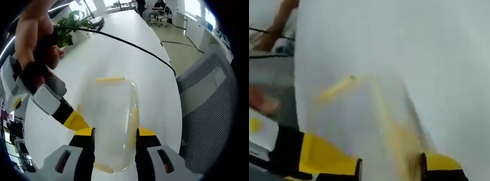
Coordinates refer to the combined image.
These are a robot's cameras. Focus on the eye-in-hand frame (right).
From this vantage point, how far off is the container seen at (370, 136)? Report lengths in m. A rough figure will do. ~0.21 m
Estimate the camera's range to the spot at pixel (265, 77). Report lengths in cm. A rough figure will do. ~34 cm
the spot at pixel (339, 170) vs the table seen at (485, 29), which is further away the table seen at (485, 29)
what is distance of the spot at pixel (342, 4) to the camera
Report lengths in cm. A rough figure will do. ~32 cm
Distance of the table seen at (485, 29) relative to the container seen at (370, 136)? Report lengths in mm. ~205 mm
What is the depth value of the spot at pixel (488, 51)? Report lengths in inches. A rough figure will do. ~6 in
